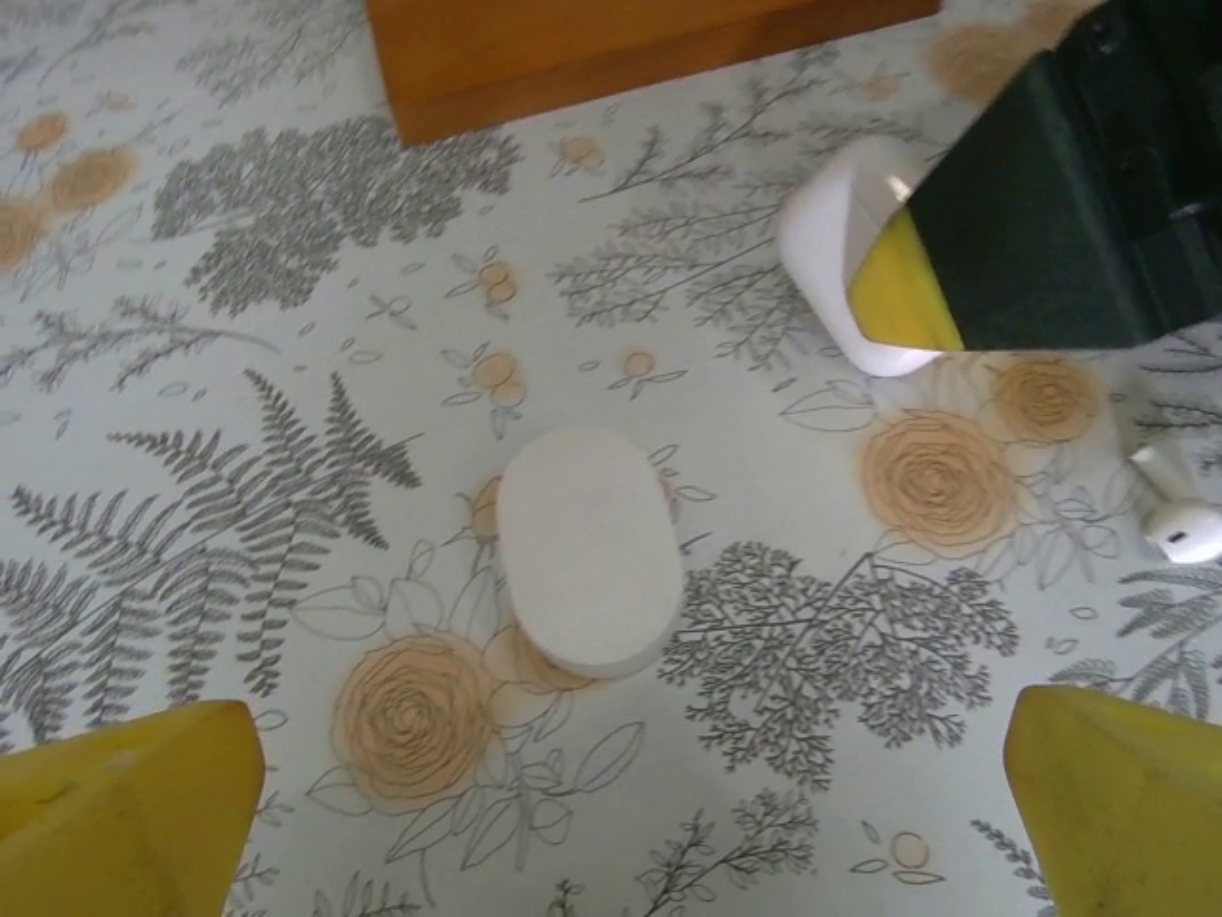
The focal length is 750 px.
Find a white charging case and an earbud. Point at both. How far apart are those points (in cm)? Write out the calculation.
White charging case: pixel (833, 218), depth ≈ 19.6 cm
Earbud: pixel (1186, 526), depth ≈ 17.8 cm
Gap in the image plane ≈ 11.3 cm
Depth gap = 19.6 - 17.8 = 1.8 cm
Straight-line distance = √(gap in the image plane² + depth gap²) = √(11.3² + 1.8²) = 11.4 cm
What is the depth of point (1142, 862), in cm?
6.4
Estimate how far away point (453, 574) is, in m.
0.20
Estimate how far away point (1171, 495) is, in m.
0.19
